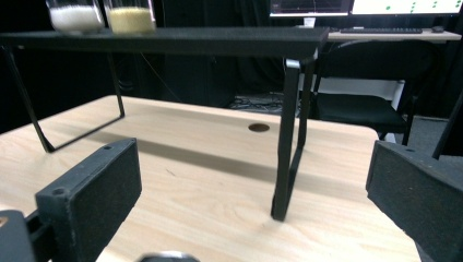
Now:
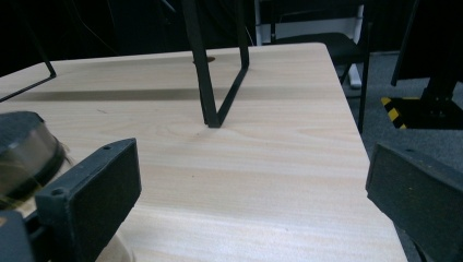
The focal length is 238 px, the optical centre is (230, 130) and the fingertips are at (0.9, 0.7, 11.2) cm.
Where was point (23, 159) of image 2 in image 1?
out of view
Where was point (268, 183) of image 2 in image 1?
out of view
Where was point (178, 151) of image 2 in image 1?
[247, 242]
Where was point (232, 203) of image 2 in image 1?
out of view
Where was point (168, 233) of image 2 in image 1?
out of view
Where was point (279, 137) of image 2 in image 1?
[341, 247]
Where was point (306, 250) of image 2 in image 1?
out of view
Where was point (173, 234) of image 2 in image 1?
out of view
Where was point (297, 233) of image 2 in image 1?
out of view
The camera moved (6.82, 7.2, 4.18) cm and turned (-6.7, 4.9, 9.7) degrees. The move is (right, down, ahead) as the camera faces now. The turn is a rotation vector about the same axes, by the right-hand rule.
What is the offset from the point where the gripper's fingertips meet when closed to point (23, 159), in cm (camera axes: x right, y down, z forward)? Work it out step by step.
Same point in image 1: out of view, so can't triangulate
Depth: about 8.5 cm
Right of the camera = (x - centre x) * depth / focal length = (23 - 230) * 8.5 / 238 = -7.4 cm
Down from the camera = (y - centre y) * depth / focal length = (159 - 130) * 8.5 / 238 = 1.0 cm
Offset = (right, down, depth) - fingertips = (-7.4, 1.0, 8.5) - (0.9, 0.7, 11.2) = (-8.3, 0.3, -2.7) cm
Between the fingers? no
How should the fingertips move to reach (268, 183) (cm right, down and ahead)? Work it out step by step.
Same point in image 1: out of view, so can't triangulate
Depth: about 19.4 cm
Right of the camera = (x - centre x) * depth / focal length = (268 - 230) * 19.4 / 238 = 3.1 cm
Down from the camera = (y - centre y) * depth / focal length = (183 - 130) * 19.4 / 238 = 4.3 cm
Offset = (right, down, depth) - fingertips = (3.1, 4.3, 19.4) - (0.9, 0.7, 11.2) = (2.2, 3.6, 8.2) cm
Between the fingers? no
